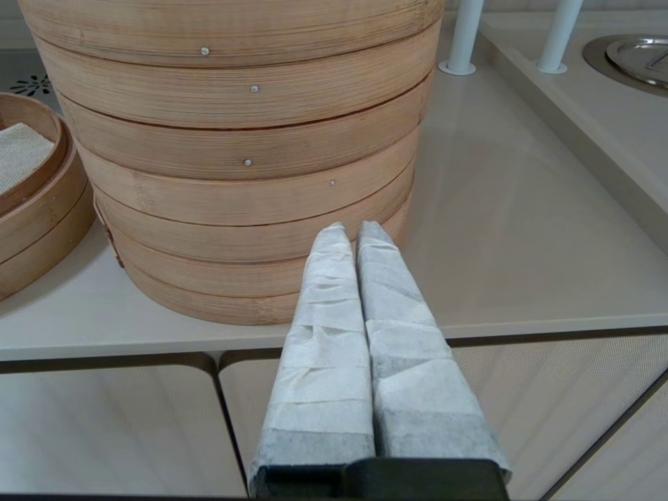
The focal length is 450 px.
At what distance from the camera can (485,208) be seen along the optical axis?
451 millimetres

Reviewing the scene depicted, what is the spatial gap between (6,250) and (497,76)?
0.630 meters

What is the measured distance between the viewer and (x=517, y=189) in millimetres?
471

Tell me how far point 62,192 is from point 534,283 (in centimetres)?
41.0

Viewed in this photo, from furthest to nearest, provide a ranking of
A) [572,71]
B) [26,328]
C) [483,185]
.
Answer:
[572,71] → [483,185] → [26,328]

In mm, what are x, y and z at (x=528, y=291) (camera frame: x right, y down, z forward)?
(160, 34, 376)

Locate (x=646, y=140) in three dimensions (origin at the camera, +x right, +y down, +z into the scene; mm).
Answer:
(394, -139, 580)

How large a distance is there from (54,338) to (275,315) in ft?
0.551

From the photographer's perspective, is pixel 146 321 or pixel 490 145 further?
pixel 490 145

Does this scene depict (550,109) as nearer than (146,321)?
No

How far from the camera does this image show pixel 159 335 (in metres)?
0.332

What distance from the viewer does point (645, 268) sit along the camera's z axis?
0.395 m

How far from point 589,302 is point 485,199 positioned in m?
0.142

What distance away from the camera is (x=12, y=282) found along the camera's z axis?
35.5 centimetres

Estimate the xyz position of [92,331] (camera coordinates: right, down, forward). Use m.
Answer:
(-0.184, 0.062, 0.334)

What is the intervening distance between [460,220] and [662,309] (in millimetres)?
173

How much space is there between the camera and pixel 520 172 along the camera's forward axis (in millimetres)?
490

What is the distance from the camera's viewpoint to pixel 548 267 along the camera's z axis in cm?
39.7

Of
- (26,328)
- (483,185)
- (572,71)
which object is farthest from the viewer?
(572,71)

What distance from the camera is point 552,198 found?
0.460m

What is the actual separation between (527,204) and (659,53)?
1.931ft

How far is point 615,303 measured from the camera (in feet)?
1.203
